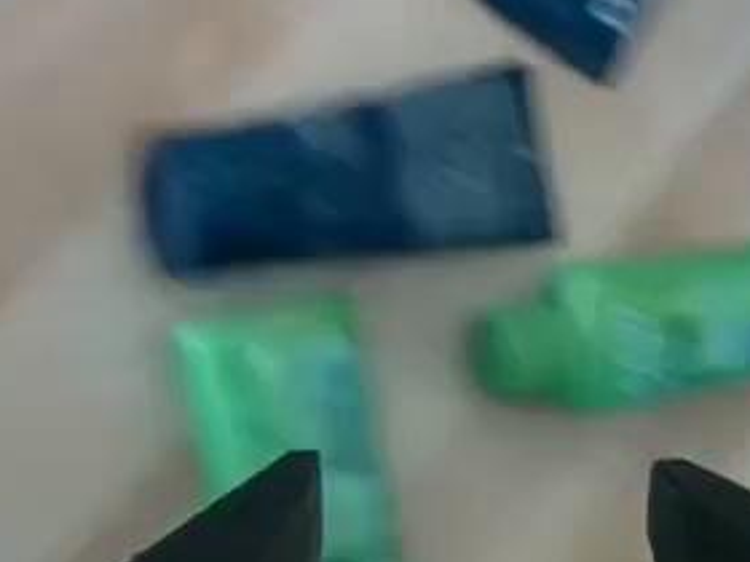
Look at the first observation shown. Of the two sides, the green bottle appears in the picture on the right.
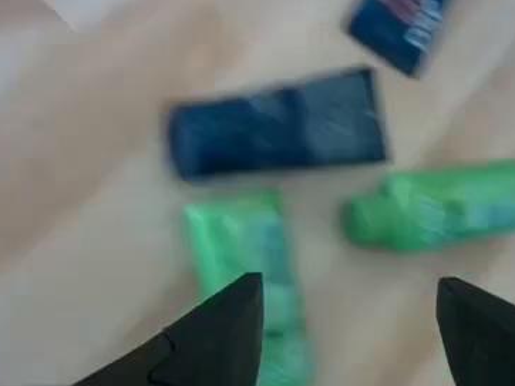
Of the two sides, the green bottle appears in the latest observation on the right.
